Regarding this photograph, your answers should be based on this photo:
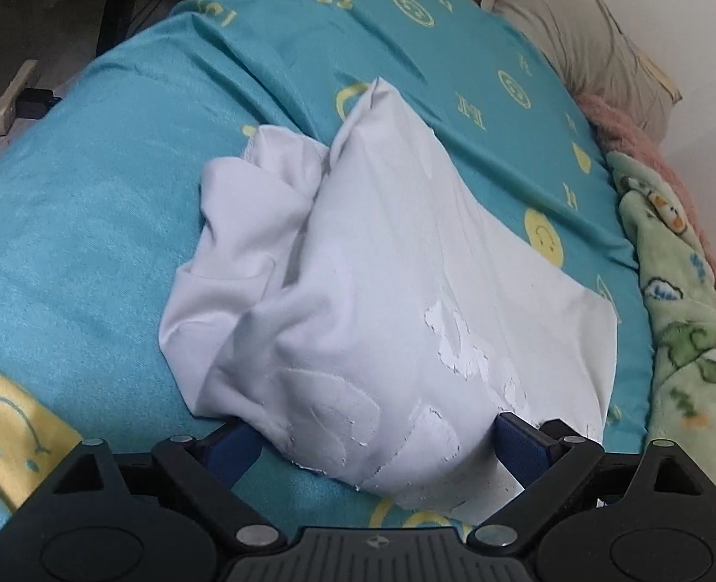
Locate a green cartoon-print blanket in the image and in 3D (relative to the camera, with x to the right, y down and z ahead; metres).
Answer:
(692, 310), at (0.548, 0.021, 0.506)

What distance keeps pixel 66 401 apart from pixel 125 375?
2.7cm

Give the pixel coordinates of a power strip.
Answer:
(11,95)

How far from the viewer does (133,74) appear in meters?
0.204

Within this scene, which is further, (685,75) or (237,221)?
(685,75)

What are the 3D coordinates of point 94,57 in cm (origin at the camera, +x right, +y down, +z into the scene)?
(-55.4, -49.7, 61.7)

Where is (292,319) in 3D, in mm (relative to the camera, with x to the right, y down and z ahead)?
(-19, 8, 118)

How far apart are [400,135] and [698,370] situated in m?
0.559

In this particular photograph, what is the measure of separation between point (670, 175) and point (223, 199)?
2.995ft

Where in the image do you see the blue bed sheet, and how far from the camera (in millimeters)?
(75,223), 148 millimeters

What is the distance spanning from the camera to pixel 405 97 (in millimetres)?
319

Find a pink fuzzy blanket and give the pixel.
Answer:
(621, 124)

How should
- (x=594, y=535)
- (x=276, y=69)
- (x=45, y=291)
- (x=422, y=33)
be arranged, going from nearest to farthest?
(x=594, y=535) → (x=45, y=291) → (x=276, y=69) → (x=422, y=33)

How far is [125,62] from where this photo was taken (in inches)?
8.15

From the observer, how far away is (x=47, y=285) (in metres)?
0.131

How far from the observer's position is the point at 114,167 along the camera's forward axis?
0.170 meters

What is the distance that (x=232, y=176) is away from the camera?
17.1 cm

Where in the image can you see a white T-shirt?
(375,288)

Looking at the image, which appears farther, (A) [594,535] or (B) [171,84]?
(B) [171,84]

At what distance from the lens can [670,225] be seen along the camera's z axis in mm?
618

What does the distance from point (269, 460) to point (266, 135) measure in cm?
15.8

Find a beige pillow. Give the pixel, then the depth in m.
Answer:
[583, 37], 0.737 m

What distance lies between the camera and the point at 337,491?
0.516ft
